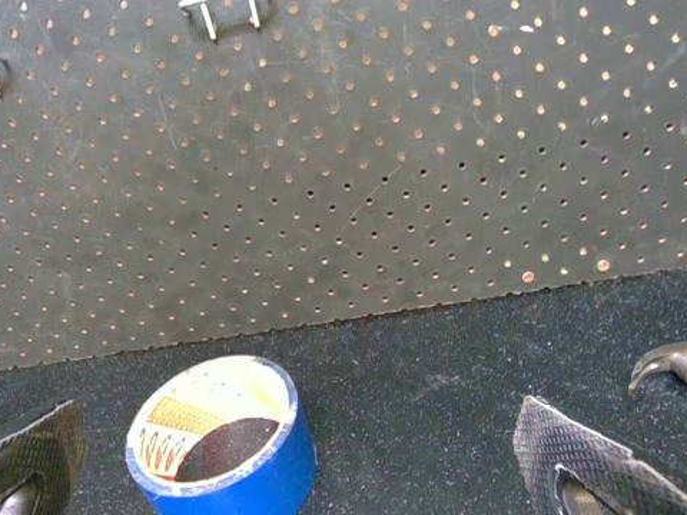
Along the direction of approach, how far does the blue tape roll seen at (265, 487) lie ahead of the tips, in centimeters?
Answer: 7.4 centimeters
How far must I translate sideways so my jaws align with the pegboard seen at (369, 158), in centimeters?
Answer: right: 4.2 centimeters
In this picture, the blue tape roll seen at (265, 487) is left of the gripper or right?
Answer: left
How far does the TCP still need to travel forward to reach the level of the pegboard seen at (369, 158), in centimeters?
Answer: 23.3 centimeters
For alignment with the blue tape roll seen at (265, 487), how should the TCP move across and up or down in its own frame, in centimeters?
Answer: left: 1.8 centimeters, then down: 13.0 centimeters
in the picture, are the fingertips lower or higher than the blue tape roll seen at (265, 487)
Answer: higher
